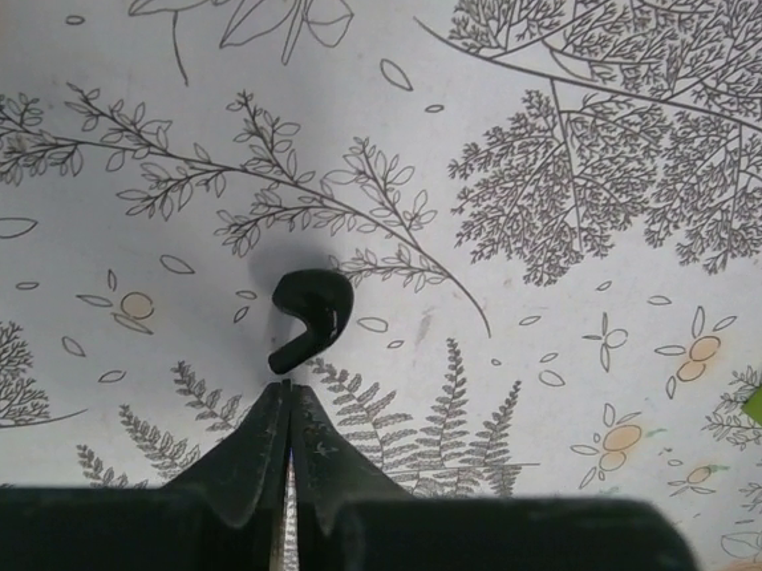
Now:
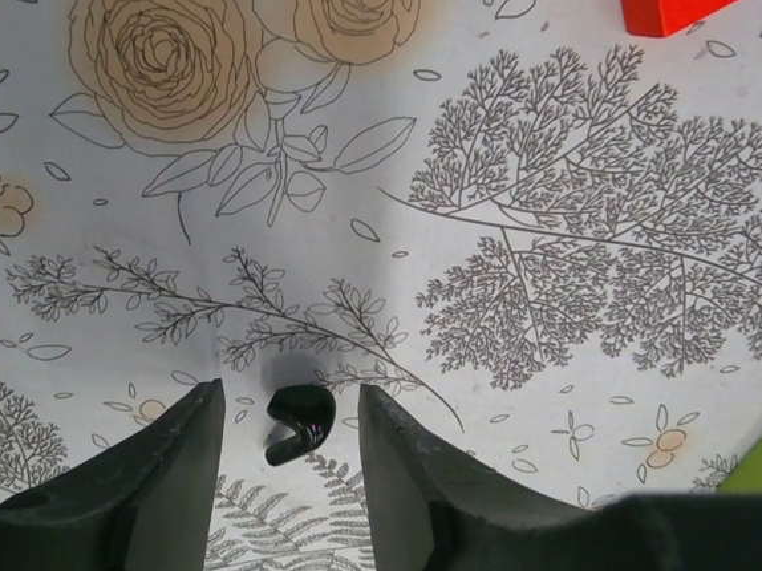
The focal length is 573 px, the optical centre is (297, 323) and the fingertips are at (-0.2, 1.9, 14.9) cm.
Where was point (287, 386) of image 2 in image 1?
[298, 272]
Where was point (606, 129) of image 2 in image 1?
out of view
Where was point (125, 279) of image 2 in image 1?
[105, 130]
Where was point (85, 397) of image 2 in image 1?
[54, 288]
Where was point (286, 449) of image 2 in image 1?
[293, 352]
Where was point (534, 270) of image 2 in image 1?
[582, 135]
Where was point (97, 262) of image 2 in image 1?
[71, 104]
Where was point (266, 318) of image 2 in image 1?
[275, 187]
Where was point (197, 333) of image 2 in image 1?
[192, 206]
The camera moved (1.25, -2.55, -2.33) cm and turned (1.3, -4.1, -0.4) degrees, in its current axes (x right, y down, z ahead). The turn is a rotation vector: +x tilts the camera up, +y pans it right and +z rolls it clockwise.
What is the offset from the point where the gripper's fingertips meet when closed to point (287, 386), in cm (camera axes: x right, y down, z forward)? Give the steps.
Same point in image 1: (298, 272)
Lens distortion: small
Without the rotation = (298, 272) rotated by (-1.3, 4.1, 0.4) degrees = (339, 285)
Shift in y = 285 − 386 = -101 px
Pixels from centre = 285 − 323 = -38 px
Depth = (focal length × move down − pixels from centre × move ahead) / shift = (573 × (-2.55) − (-38) × (-2.33)) / (-101) = (-1461.15 − 88.54) / (-101) = -1549.69 / (-101) = 15.3 cm
Right of the camera = (x − centre x) × depth / focal length = (287 − 297) × 15.3 / 573 = -0.3 cm
Down from the camera = (y − centre y) × depth / focal length = (386 − 323) × 15.3 / 573 = 1.7 cm
From the fingertips = (right, down, depth) − fingertips = (-0.3, 1.7, 15.3) − (-0.2, 1.9, 14.9) = (-0.1, -0.2, 0.4) cm
Between the fingers? yes
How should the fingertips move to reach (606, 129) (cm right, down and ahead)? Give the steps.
Same point in image 1: out of view, so can't triangulate
Estimated depth ≈ 13.2 cm
Right of the camera = (x − centre x) × depth / focal length = (606 − 297) × 13.2 / 573 = 7.1 cm
Down from the camera = (y − centre y) × depth / focal length = (129 − 323) × 13.2 / 573 = -4.5 cm
From the fingertips = (right, down, depth) − fingertips = (7.1, -4.5, 13.2) − (-0.2, 1.9, 14.9) = (7.3, -6.4, -1.7) cm
Between the fingers? no
